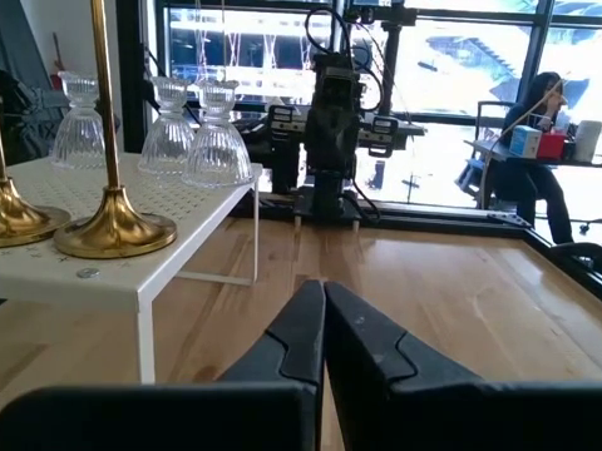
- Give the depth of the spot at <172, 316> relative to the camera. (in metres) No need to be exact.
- 0.44 metres
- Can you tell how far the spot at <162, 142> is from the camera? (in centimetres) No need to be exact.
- 41 centimetres
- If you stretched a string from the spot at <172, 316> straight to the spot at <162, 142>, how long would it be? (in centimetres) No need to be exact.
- 19 centimetres
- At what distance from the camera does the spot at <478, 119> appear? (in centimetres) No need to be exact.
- 326 centimetres
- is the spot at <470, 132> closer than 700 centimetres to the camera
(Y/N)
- Y
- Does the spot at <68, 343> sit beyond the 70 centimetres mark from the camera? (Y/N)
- N
